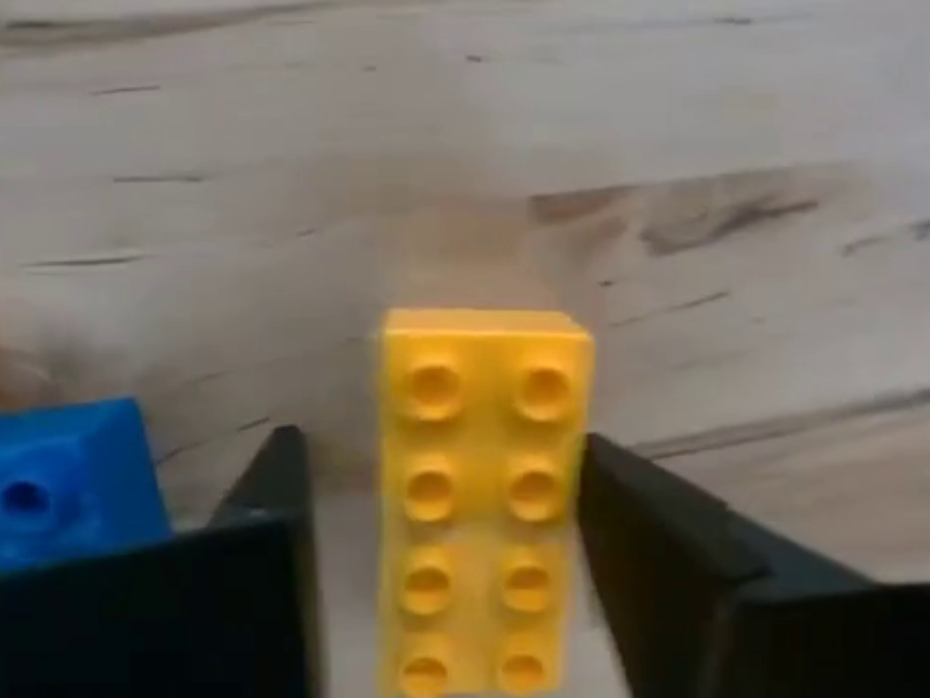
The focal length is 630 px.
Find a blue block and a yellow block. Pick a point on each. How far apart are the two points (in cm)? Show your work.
Blue block: at (20, 491), depth: about 8.6 cm
Yellow block: at (485, 369), depth: about 9.3 cm
Offset in the image plane: about 6.7 cm
Depth offset = 9.3 - 8.6 = 0.7 cm
Total distance = sqrt(offset in the image plane^2 + depth offset^2) = sqrt(6.7^2 + 0.7^2) = 6.7 cm
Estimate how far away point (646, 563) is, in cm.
8.0
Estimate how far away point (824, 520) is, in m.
0.129
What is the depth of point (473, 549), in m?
0.100
